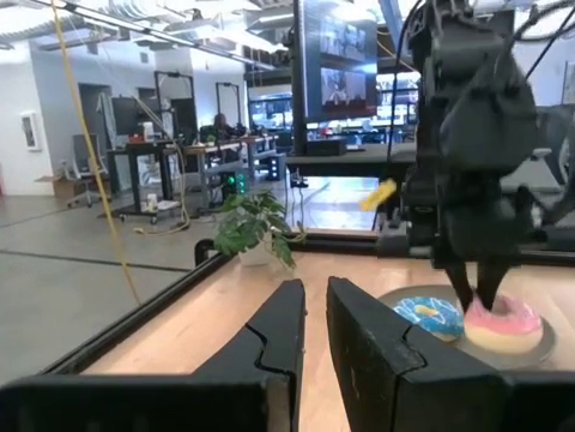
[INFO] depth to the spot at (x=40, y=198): 16.7 ft
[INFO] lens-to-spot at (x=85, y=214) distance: 15.0 ft
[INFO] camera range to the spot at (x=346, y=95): 4.8 ft
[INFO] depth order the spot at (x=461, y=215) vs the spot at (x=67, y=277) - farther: the spot at (x=67, y=277)
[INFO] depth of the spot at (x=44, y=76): 15.8 ft
